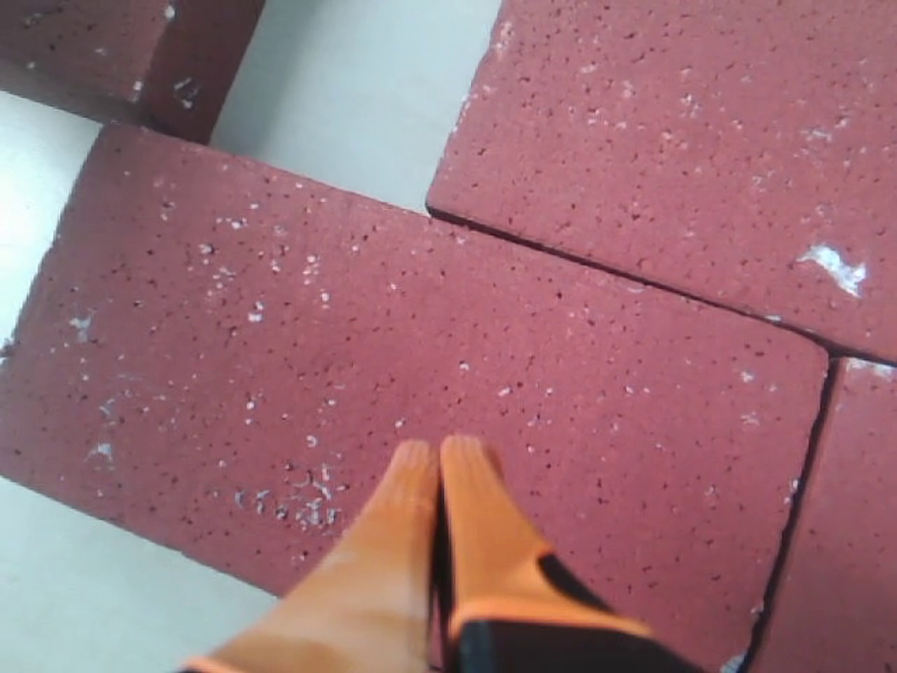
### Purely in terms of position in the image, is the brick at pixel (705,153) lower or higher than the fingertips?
The brick at pixel (705,153) is higher in the image.

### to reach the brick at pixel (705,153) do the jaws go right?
yep

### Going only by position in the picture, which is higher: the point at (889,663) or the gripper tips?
In the picture, the gripper tips appear higher than the point at (889,663).

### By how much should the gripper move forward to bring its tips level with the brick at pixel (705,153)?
Estimated 4.1 in.

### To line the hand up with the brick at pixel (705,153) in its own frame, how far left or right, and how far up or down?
Shift 3.0 in to the right and 1.7 in up.

